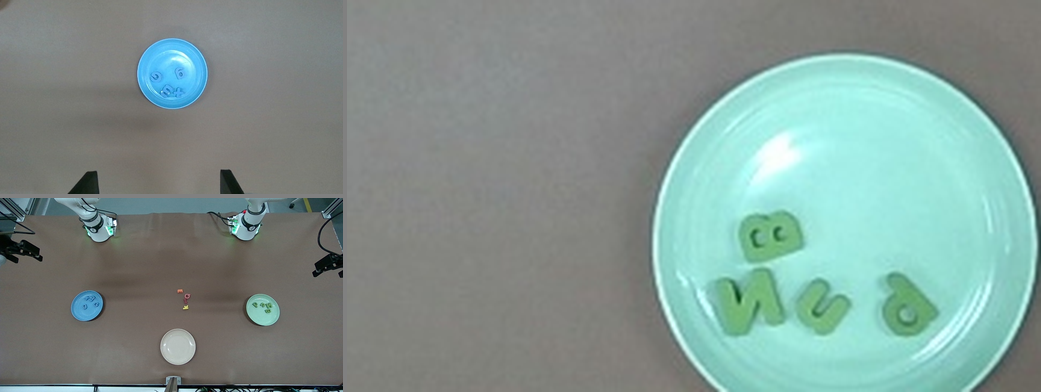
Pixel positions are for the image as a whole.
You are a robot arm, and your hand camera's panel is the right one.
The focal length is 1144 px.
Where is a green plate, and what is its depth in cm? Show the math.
Position in the image: (871, 142)
Opposite edges: (654, 246), (1036, 246)
Apparent span = 1036 - 654 = 382 px
Real span ≈ 20.0 cm
Distance from the camera = focal length * real span / apparent span = 1144 * 20.0 / 382 = 59.9 cm
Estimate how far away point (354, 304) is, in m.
0.62
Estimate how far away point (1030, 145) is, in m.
0.62
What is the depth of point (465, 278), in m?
0.62
